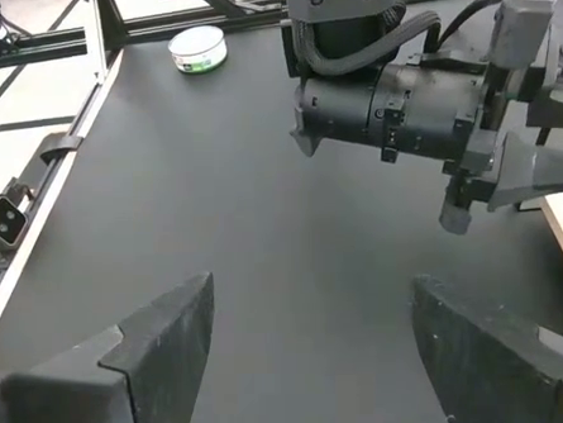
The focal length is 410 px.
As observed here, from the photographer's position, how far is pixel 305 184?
1.461ft

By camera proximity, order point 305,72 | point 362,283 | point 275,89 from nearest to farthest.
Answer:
1. point 305,72
2. point 362,283
3. point 275,89

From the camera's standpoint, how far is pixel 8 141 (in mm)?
2097

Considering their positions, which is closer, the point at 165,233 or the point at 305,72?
the point at 305,72

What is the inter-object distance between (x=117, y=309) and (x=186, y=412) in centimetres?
32.7

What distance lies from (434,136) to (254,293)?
0.667 ft

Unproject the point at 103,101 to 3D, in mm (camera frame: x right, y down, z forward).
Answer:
(-270, -165, 616)

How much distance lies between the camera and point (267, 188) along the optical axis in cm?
45.0

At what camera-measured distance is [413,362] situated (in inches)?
12.15

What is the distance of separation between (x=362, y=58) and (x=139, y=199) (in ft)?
1.043

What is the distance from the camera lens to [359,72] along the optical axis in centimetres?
26.3

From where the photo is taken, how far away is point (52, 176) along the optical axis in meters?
0.521

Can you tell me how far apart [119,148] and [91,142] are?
0.050 metres

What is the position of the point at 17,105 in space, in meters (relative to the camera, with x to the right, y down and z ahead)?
(-1.514, -0.604, 2.313)

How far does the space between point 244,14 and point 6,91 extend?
2.413 meters

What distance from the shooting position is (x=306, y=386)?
1.013 feet

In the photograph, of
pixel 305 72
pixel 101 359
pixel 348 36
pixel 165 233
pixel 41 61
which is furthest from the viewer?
pixel 41 61

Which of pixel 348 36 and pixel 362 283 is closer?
pixel 348 36

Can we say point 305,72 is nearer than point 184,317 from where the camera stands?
No

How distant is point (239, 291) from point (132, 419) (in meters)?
0.314

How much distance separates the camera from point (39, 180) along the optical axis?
0.524 meters

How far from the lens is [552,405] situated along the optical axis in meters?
0.058

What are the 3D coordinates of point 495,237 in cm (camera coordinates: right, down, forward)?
(19.1, 2.3, 36.8)
